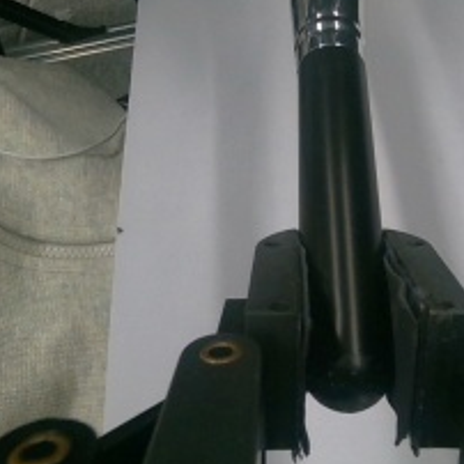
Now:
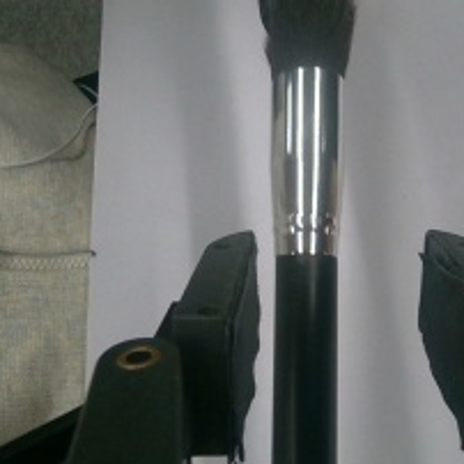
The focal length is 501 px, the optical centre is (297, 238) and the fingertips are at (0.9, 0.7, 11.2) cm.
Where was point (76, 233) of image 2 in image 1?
[107, 223]
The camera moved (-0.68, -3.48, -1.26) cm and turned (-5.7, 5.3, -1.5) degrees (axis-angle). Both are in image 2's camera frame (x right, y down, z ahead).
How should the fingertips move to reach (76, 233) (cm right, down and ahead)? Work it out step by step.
Same point in image 1: (107, 223)
Lens distortion: small
Without the rotation = (107, 223) rotated by (5.7, -5.3, 1.5) degrees = (51, 165)
Disparity in y = 165 - 233 = -68 px
Pixels from centre = 165 - 238 = -73 px
Depth = (focal length * move down - pixels from centre * move ahead) / disparity = (501 * (-3.48) - (-73) * (-1.26)) / (-68) = (-1743.48 - 91.98) / (-68) = -1835.46 / (-68) = 27.0 cm
Right of the camera = (x - centre x) * depth / focal length = (76 - 297) * 27.0 / 501 = -11.9 cm
Down from the camera = (y - centre y) * depth / focal length = (233 - 238) * 27.0 / 501 = -0.3 cm
Offset = (right, down, depth) - fingertips = (-11.9, -0.3, 27.0) - (0.9, 0.7, 11.2) = (-12.8, -1.0, 15.8) cm
Between the fingers? no
